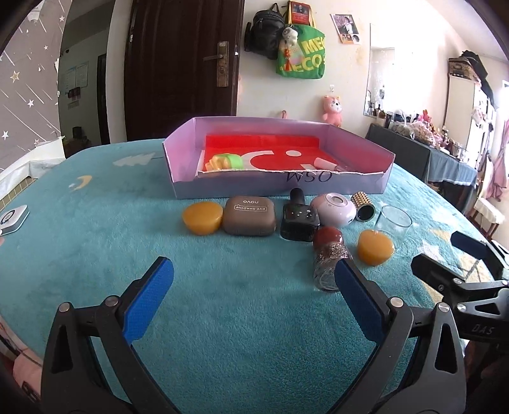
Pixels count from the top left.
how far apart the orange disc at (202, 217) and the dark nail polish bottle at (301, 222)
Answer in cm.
Measured point to point, the orange disc at (202, 217) and the dark nail polish bottle at (301, 222) are 8.5 cm apart.
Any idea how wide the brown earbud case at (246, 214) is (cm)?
For the brown earbud case at (246, 214), the width is 4.6 cm.
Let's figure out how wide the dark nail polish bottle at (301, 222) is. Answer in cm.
A grasp on the dark nail polish bottle at (301, 222) requires a jaw opening of about 3.3 cm.
